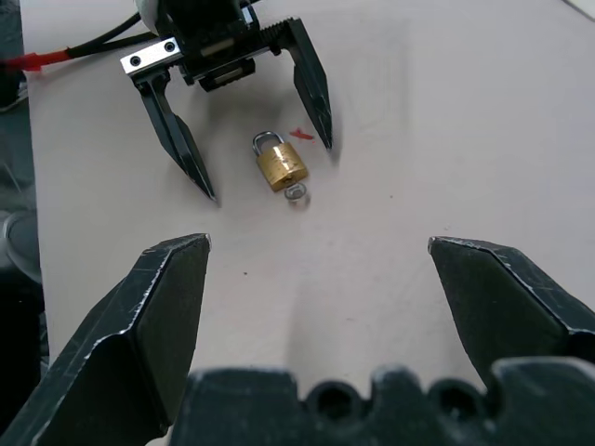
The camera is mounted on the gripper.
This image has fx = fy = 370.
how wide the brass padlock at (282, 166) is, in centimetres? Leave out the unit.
2.2

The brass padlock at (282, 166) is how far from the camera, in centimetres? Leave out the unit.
20.2

